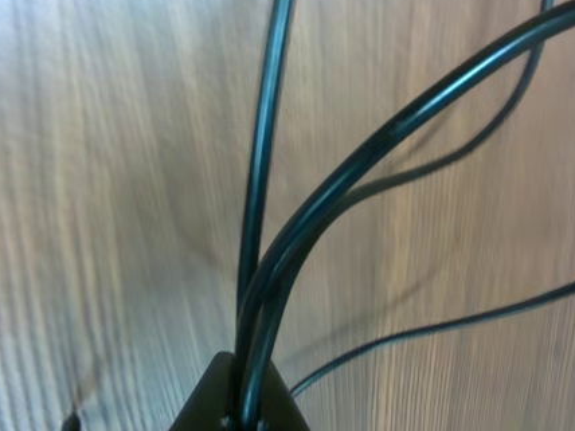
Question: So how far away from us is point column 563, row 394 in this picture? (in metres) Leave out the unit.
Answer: 0.282

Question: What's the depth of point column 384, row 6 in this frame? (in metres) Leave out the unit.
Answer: 0.180

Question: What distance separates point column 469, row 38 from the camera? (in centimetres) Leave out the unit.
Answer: 19.4

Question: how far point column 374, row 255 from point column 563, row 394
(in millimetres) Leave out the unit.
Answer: 171

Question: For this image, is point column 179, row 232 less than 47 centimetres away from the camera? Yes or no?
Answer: Yes

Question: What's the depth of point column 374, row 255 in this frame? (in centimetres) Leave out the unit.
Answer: 21.6

